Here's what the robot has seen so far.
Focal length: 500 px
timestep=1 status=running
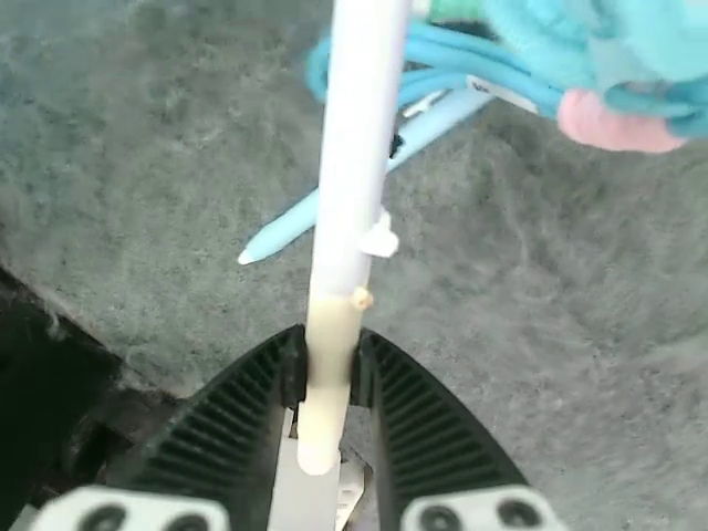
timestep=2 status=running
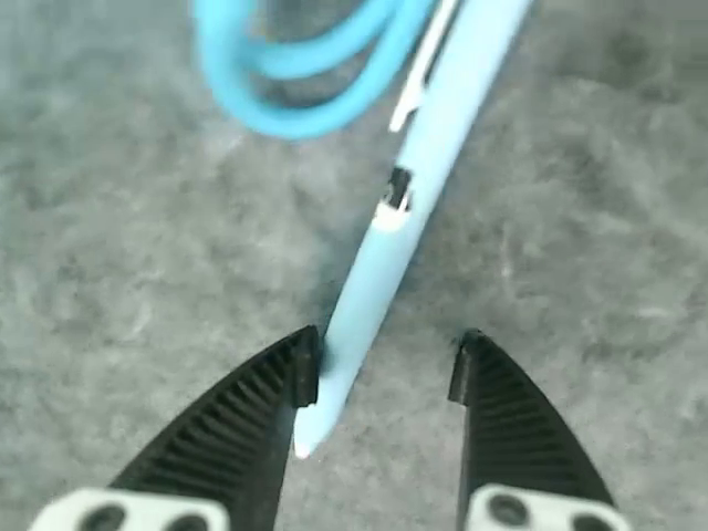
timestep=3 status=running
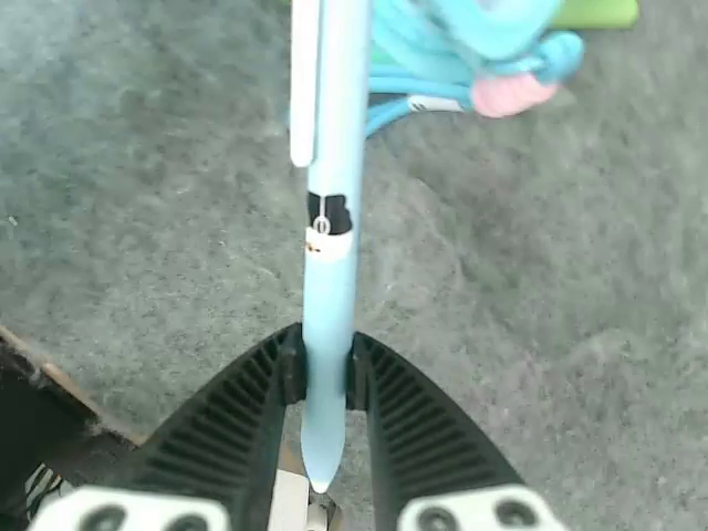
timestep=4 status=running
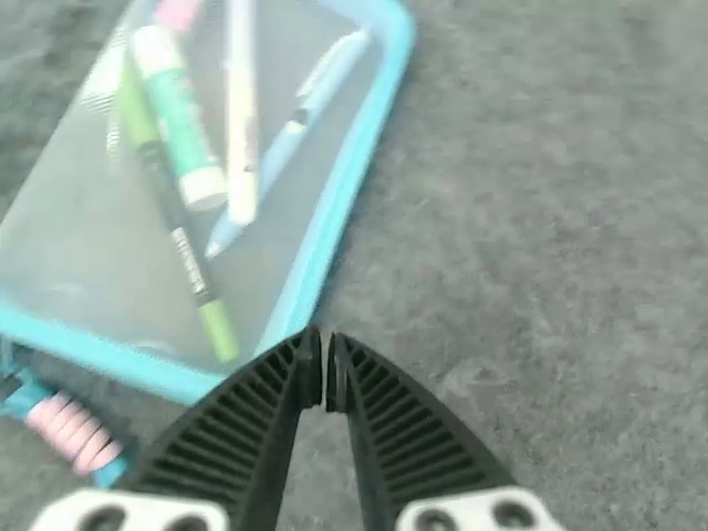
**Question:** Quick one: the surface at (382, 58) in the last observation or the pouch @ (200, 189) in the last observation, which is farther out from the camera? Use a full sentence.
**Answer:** Of the pouch @ (200, 189) in the last observation and the surface at (382, 58) in the last observation, the camera is farther from the surface at (382, 58) in the last observation.

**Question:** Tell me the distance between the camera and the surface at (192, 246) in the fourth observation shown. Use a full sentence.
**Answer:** The estimated depth of the surface at (192, 246) in the fourth observation shown from the camera is 22.8 cm.

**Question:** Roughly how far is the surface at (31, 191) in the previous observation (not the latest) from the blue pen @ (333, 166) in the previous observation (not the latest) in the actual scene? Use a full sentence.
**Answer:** The distance separating the surface at (31, 191) in the previous observation (not the latest) and the blue pen @ (333, 166) in the previous observation (not the latest) is roughly 18.8 cm.

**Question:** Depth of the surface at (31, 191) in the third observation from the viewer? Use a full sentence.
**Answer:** Seen from the camera, the surface at (31, 191) in the third observation lies at a depth of 23.0 cm.

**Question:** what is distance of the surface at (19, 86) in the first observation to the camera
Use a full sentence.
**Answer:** The distance between the lens and the surface at (19, 86) in the first observation is 18.3 cm.

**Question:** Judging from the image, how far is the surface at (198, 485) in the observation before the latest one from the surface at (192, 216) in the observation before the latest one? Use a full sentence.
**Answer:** The 3D distance between the surface at (198, 485) in the observation before the latest one and the surface at (192, 216) in the observation before the latest one comes to 17.1 cm.

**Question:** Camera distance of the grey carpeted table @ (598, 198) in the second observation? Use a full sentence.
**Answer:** From where the picture was taken, the grey carpeted table @ (598, 198) in the second observation is about 11.3 cm away.

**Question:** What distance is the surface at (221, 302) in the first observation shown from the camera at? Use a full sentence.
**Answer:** The camera sees the surface at (221, 302) in the first observation shown at a depth of 22.5 cm.

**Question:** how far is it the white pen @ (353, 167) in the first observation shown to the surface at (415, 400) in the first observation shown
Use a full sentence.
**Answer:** A straight line from the white pen @ (353, 167) in the first observation shown to the surface at (415, 400) in the first observation shown would be 5.0 cm long.

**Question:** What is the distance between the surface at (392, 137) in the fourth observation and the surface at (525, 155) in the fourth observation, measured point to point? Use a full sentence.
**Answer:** The straight-line distance between the surface at (392, 137) in the fourth observation and the surface at (525, 155) in the fourth observation is 7.7 cm.

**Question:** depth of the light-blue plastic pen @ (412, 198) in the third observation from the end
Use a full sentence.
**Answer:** The image puts the light-blue plastic pen @ (412, 198) in the third observation from the end at a depth of 11.3 cm.

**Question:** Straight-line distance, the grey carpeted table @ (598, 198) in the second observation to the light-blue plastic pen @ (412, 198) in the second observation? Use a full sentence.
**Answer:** The actual distance between the grey carpeted table @ (598, 198) in the second observation and the light-blue plastic pen @ (412, 198) in the second observation is close to 4.2 cm.

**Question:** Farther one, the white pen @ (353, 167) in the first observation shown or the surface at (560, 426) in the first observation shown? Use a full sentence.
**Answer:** Between the white pen @ (353, 167) in the first observation shown and the surface at (560, 426) in the first observation shown, the one lying at greater depth is the surface at (560, 426) in the first observation shown.

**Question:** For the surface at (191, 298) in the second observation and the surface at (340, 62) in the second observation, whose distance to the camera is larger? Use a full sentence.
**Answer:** Checking the surface at (191, 298) in the second observation against the surface at (340, 62) in the second observation, the farther from the camera turns out to be the surface at (191, 298) in the second observation.

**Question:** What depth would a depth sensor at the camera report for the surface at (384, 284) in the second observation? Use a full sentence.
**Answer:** From the look of it, the surface at (384, 284) in the second observation is 12.2 cm from the camera.

